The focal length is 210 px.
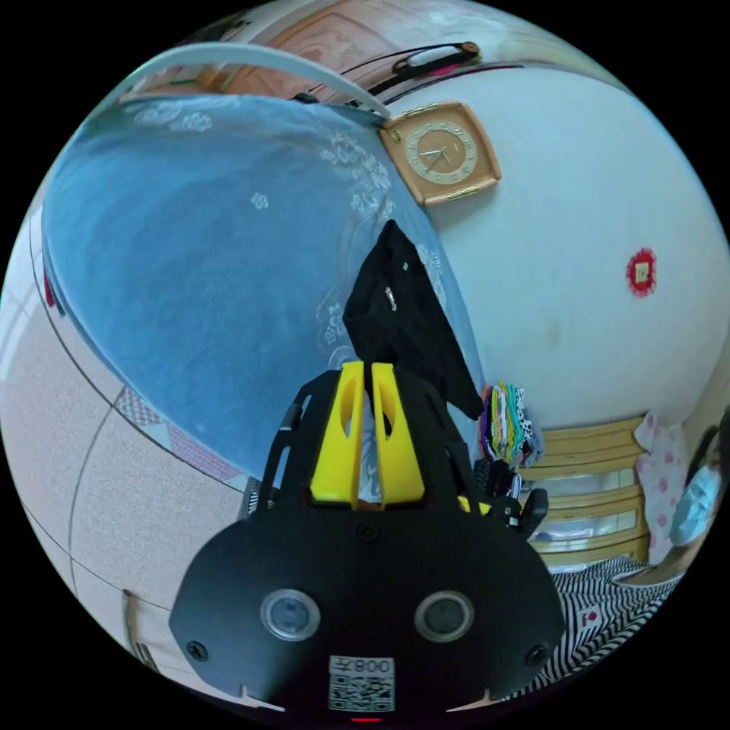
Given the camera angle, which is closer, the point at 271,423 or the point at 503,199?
the point at 271,423

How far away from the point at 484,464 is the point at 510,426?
0.310m

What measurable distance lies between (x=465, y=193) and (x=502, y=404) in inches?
48.90

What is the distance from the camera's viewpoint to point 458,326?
992 millimetres

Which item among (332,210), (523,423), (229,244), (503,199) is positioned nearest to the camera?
(229,244)

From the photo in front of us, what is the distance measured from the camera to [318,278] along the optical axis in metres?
0.301

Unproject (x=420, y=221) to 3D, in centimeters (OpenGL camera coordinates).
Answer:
(21.3, 62.9, -75.6)

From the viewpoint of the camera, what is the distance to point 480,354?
56.84 inches

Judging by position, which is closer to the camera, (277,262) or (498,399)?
(277,262)

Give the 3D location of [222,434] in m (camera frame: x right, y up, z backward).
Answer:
(-0.155, -0.066, -0.187)

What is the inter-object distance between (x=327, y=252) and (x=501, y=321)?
1254 mm

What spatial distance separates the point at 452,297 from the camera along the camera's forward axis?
3.191 feet

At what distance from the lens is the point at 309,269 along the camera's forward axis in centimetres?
28.9

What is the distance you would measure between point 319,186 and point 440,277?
672mm

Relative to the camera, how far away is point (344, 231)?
360mm

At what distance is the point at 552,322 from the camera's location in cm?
100.8

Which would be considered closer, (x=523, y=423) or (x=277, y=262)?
(x=277, y=262)

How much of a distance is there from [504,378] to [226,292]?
5.966 feet

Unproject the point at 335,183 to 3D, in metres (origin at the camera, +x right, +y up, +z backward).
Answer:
(-0.073, 0.398, -0.346)

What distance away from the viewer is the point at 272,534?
0.148 ft

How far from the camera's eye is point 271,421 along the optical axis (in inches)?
9.02

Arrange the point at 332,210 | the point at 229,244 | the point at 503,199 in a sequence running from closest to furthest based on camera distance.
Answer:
the point at 229,244, the point at 332,210, the point at 503,199

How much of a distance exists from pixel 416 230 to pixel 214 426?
843 millimetres
